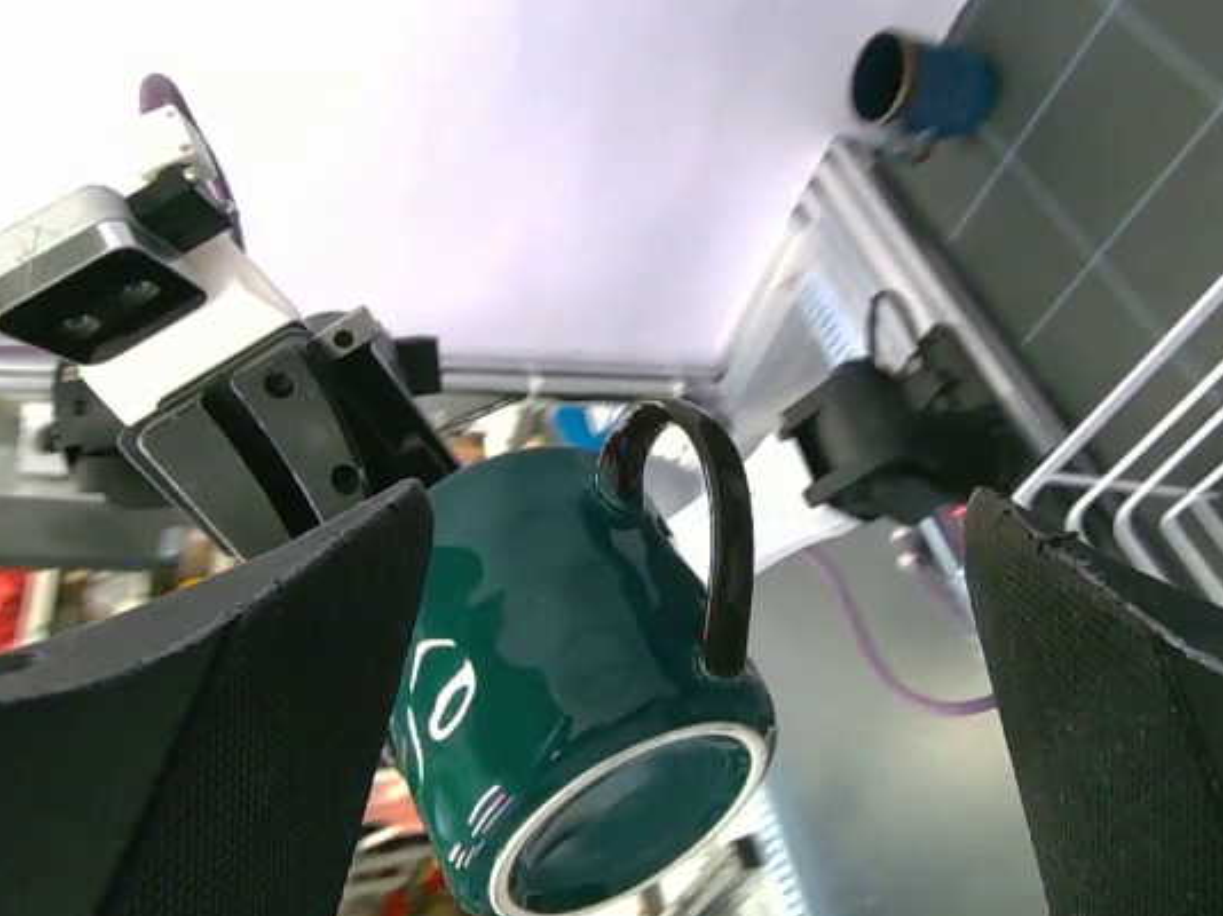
width of the dark blue mug at <926, 90> - 0.09 m
which farther the dark blue mug at <926, 90> vs the dark teal-green mug at <585, 720> - the dark blue mug
